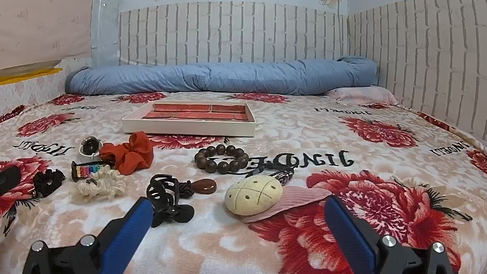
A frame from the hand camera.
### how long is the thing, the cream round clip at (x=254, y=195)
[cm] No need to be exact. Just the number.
6

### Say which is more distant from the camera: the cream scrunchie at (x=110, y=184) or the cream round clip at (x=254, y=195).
cream scrunchie

